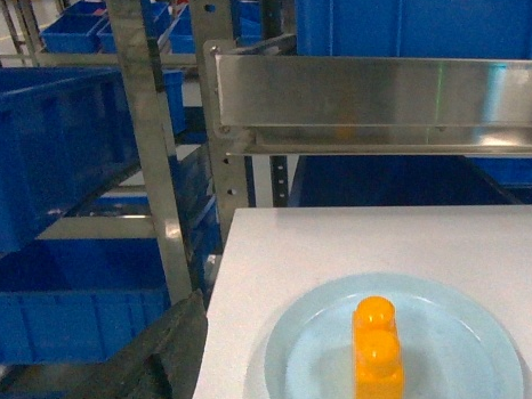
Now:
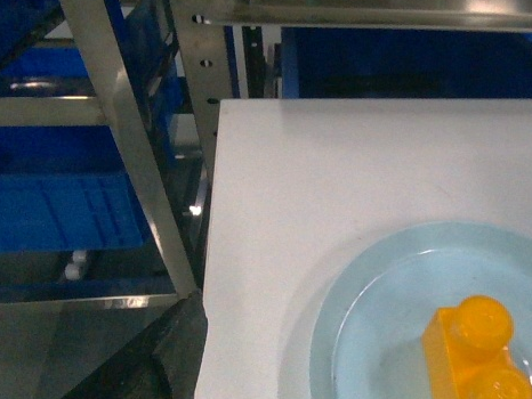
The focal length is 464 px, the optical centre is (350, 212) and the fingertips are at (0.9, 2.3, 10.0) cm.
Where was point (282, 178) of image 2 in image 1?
[270, 254]
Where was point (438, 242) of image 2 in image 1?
[372, 288]
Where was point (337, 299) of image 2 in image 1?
[291, 318]
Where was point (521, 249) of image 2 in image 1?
[431, 290]
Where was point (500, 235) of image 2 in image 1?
[416, 281]
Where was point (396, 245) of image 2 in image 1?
[340, 288]
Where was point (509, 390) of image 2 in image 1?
[386, 343]
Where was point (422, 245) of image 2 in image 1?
[360, 289]
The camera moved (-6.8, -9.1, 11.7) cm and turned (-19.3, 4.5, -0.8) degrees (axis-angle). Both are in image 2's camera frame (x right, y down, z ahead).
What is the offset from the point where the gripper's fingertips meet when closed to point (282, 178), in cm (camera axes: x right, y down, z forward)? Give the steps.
Same point in image 1: (270, 254)
Lens distortion: small
Without the rotation = (270, 254) rotated by (19.3, -4.5, 0.8) degrees = (229, 93)
Parallax in y = 93 − 178 = -85 px
Pixels from centre = 93 − 212 = -119 px
Depth = (focal length × move down − pixels from centre × move ahead) ÷ parallax = (464 × (-9.1) − (-119) × 11.7) ÷ (-85) = (-4222.4 − (-1392.3)) ÷ (-85) = -2830.1 ÷ (-85) = 33.3 cm
Right of the camera = (x − centre x) × depth ÷ focal length = (282 − 350) × 33.3 ÷ 464 = -4.9 cm
Down from the camera = (y − centre y) × depth ÷ focal length = (178 − 212) × 33.3 ÷ 464 = -2.4 cm
From the fingertips = (right, down, depth) − fingertips = (-4.9, -2.4, 33.3) − (0.9, 2.3, 10.0) = (-5.8, -4.7, 23.3) cm
Between the fingers? no
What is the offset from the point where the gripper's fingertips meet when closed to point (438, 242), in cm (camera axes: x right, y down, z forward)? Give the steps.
Same point in image 1: (372, 288)
Lens distortion: small
Without the rotation = (372, 288) rotated by (19.3, -4.5, 0.8) degrees = (335, 130)
Parallax in y = 130 − 242 = -112 px
Pixels from centre = 130 − 212 = -82 px
Depth = (focal length × move down − pixels from centre × move ahead) ÷ parallax = (464 × (-9.1) − (-82) × 11.7) ÷ (-112) = (-4222.4 − (-959.4)) ÷ (-112) = -3263 ÷ (-112) = 29.1 cm
Right of the camera = (x − centre x) × depth ÷ focal length = (438 − 350) × 29.1 ÷ 464 = 5.5 cm
Down from the camera = (y − centre y) × depth ÷ focal length = (242 − 212) × 29.1 ÷ 464 = 1.9 cm
From the fingertips = (right, down, depth) − fingertips = (5.5, 1.9, 29.1) − (0.9, 2.3, 10.0) = (4.6, -0.4, 19.1) cm
Between the fingers? no
